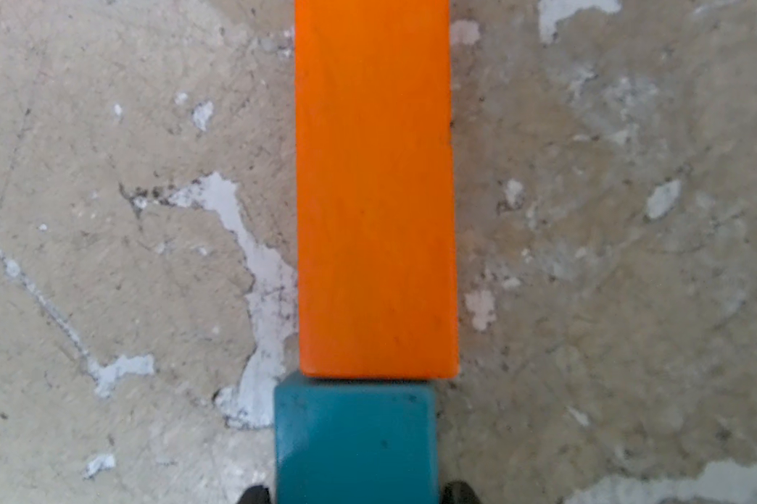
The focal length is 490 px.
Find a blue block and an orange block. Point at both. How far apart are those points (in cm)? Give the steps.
Blue block: at (354, 433), depth ~ 8.5 cm
Orange block: at (378, 276), depth ~ 8.8 cm
Offset in the image plane ~ 2.6 cm
Depth offset = 8.8 - 8.5 = 0.3 cm
Straight-line distance = sqrt(offset in the image plane**2 + depth offset**2) = sqrt(2.6**2 + 0.3**2) = 2.6 cm
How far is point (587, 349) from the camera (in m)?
0.10
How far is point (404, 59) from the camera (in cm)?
8.8
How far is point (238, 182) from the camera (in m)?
0.11
